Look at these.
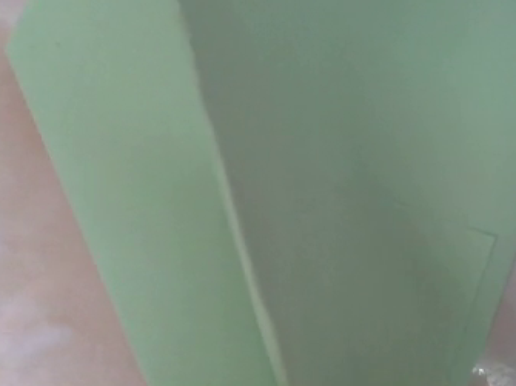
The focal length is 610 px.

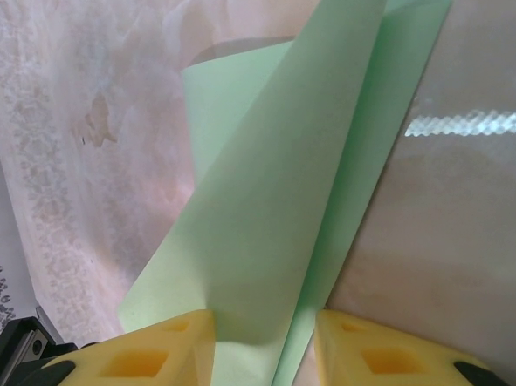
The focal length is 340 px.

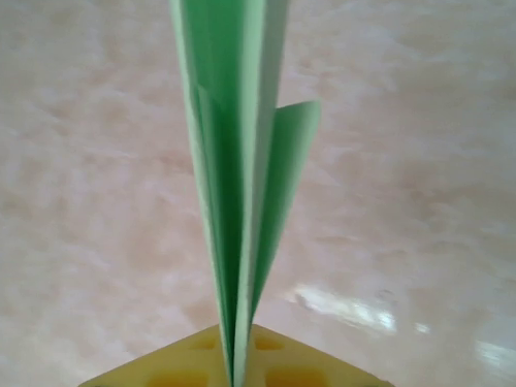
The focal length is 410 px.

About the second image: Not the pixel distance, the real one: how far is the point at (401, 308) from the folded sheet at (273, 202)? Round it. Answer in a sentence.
The estimated distance from the folded sheet at (273, 202) to the point at (401, 308) is 0.04 m.

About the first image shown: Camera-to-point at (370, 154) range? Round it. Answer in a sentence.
Seen from the camera, the point at (370, 154) lies at a depth of 0.11 m.

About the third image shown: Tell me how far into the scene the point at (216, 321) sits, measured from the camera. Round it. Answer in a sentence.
From the lens, the point at (216, 321) is about 0.29 m away.

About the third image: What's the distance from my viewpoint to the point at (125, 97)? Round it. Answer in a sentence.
Seen from the camera, the point at (125, 97) lies at a depth of 0.40 m.

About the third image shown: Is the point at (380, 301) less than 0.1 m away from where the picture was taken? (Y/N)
N.

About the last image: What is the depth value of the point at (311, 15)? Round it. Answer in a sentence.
The depth of the point at (311, 15) is 0.34 m.

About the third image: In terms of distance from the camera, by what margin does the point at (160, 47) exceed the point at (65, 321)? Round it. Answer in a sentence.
The range offset of the point at (160, 47) beyond the point at (65, 321) is 0.06 m.

